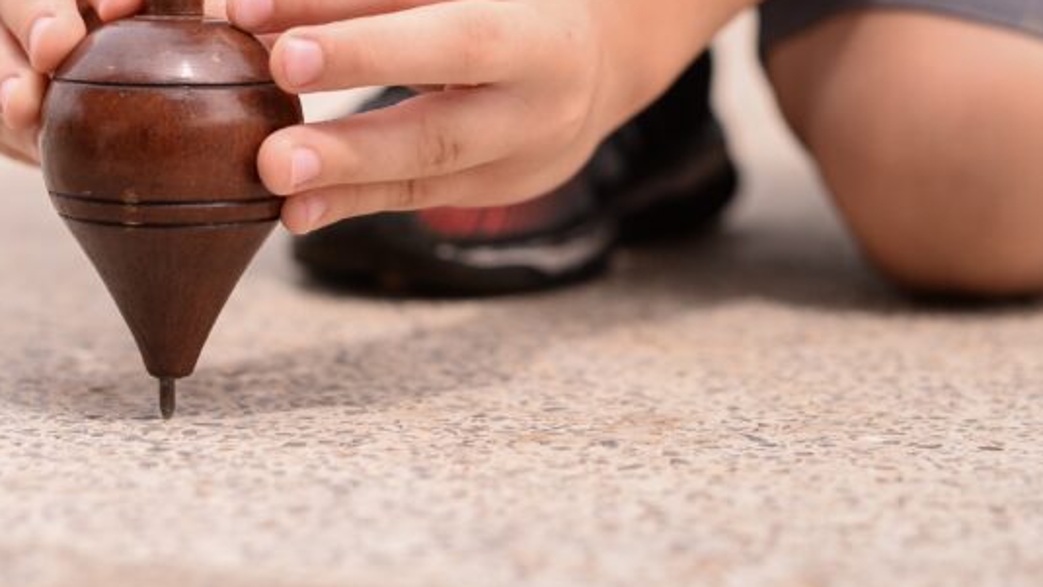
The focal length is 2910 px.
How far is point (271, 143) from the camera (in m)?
0.715
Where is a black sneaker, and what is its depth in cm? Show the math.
Position in the image: (552, 227)
Edges: (312, 273), (728, 155)
Apparent span = √((728 − 312)² + (273 − 155)²) = 432 px
Real span ≈ 14.0 cm
Distance = focal length × real span ÷ apparent span = 2910 × 14.0 ÷ 432 = 94.3 cm
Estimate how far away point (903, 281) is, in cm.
94.7
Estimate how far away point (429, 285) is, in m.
0.921
